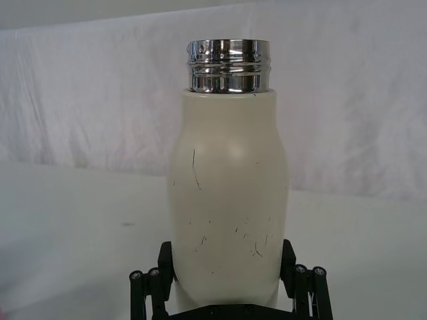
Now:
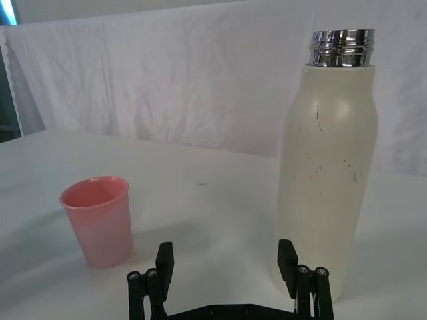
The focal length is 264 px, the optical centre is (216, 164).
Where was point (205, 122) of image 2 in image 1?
[147, 144]
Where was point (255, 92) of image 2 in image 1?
hidden
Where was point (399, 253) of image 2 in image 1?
[350, 304]
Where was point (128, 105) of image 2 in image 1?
[61, 128]
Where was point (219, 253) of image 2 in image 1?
out of view
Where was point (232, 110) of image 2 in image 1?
[174, 130]
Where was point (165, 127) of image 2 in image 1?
[104, 151]
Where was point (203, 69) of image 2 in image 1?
[139, 87]
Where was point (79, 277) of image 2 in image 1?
out of view
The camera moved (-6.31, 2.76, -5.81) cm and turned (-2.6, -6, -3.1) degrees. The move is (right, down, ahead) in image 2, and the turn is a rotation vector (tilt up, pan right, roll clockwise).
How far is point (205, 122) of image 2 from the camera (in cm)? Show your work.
In image 1: (147, 144)
Lens distortion: small
With the camera's turn undone = (147, 144) rotated by (2.6, 6, 3.1) degrees = (177, 130)
Disparity in x = 177 - 205 = -28 px
Pixels from centre = 177 - 216 = -39 px
Depth = (focal length * move right - pixels from centre * move ahead) / disparity = (264 * (-6.31) - (-39) * (-5.81)) / (-28) = (-1665.84 - 226.59) / (-28) = -1892.43 / (-28) = 67.6 cm
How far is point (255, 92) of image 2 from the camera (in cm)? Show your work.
In image 1: hidden, so can't triangulate
Depth by eye: about 58.3 cm
